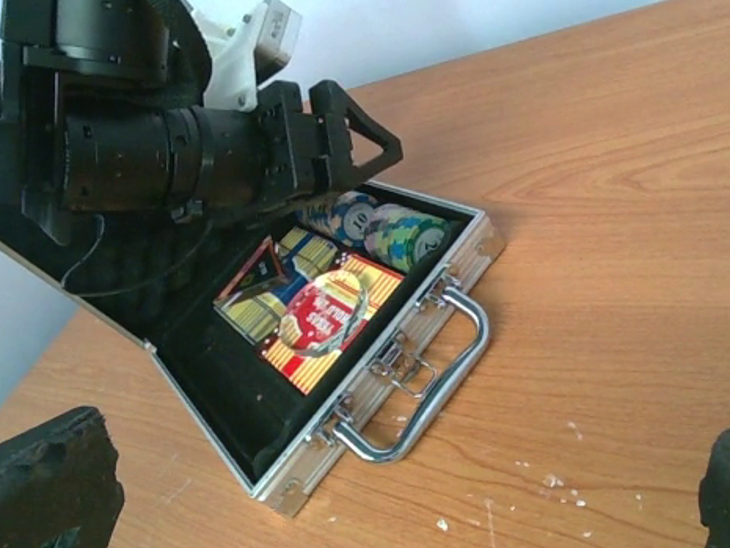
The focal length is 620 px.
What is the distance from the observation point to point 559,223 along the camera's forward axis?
366mm

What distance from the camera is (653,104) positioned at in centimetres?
38.3

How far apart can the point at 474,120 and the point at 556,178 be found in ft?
0.416

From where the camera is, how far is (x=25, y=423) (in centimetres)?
61.4

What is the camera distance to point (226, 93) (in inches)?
13.84

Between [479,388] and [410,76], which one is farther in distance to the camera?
[410,76]

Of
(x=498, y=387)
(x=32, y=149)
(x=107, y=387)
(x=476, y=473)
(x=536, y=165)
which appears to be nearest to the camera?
(x=32, y=149)

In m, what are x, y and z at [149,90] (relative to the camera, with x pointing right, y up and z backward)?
(-0.099, 0.085, -0.284)

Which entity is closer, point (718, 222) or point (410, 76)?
point (718, 222)

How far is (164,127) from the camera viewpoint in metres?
0.292

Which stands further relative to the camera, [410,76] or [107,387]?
[410,76]

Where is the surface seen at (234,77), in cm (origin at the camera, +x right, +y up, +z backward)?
(-7.4, 11.3, -35.1)

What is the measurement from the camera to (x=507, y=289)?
358 mm

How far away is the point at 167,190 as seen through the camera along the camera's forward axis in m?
0.300

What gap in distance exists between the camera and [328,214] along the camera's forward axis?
44.9cm

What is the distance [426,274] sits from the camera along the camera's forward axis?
0.359 m

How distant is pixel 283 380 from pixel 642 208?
237 millimetres

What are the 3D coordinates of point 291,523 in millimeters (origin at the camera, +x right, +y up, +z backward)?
(-39, -135, -344)

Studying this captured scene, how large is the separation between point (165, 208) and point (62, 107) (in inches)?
2.69

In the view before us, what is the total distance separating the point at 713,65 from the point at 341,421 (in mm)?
321

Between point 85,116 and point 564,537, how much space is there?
269 millimetres

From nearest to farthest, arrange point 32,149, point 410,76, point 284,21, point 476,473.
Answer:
point 32,149 < point 476,473 < point 284,21 < point 410,76

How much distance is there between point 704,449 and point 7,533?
9.67 inches
